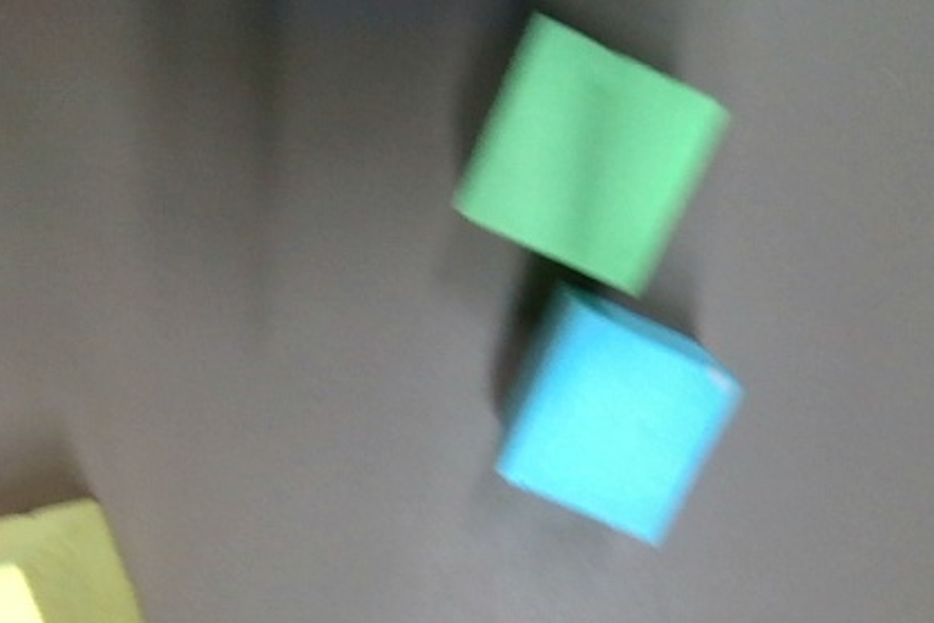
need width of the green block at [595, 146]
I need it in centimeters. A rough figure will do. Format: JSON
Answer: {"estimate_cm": 6}
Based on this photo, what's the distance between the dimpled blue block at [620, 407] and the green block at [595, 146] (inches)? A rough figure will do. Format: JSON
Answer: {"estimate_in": 3}
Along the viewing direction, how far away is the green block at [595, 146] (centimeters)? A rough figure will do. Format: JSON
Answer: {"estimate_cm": 25}
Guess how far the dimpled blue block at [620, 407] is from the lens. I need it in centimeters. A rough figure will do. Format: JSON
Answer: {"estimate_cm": 28}
